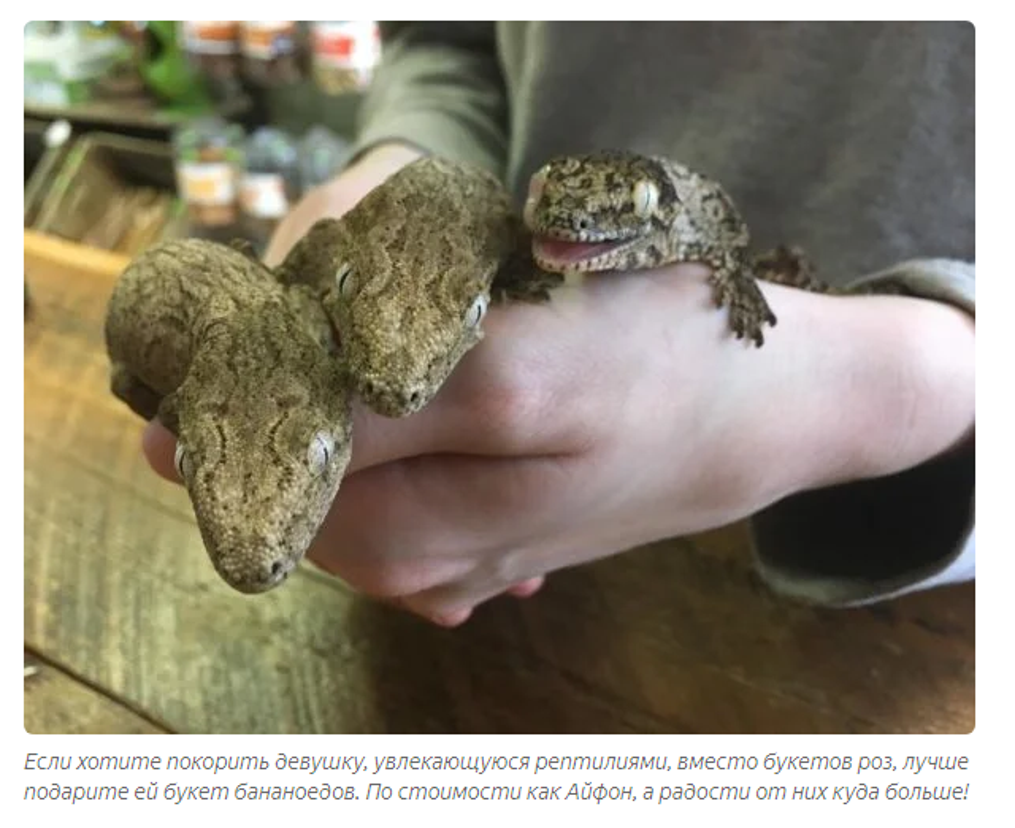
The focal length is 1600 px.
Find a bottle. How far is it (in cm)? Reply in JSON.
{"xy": [268, 183], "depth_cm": 158.1}
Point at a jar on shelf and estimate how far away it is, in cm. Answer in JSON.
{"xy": [210, 175], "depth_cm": 156.8}
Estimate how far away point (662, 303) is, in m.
0.758
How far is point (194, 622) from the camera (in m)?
0.844
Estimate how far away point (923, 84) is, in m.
0.916
